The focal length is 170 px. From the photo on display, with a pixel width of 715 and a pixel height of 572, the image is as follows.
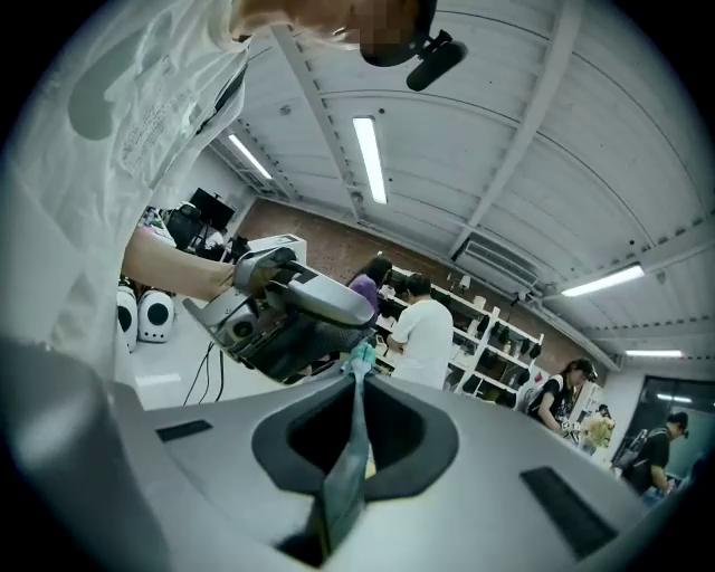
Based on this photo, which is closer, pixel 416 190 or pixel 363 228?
pixel 416 190

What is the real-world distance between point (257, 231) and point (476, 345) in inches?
212.37

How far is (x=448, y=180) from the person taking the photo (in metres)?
1.763

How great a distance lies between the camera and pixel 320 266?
3.519m

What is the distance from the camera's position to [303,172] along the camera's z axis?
127.83 inches

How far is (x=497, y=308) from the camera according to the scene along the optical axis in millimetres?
2062

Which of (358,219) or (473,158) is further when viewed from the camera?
(358,219)

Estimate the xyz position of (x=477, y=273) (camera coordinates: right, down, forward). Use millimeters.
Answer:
(2232, -343, 2839)

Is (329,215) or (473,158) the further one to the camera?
(329,215)

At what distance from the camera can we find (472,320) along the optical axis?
225.1cm

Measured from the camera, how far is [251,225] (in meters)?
4.091

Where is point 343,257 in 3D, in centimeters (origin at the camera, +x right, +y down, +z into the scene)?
(-35.5, -69.4, 343.8)

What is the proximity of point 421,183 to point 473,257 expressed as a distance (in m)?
1.464

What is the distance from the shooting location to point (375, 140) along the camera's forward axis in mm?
1325

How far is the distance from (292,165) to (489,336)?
5.016m

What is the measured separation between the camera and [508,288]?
2580 mm

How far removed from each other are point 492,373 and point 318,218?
4548 mm
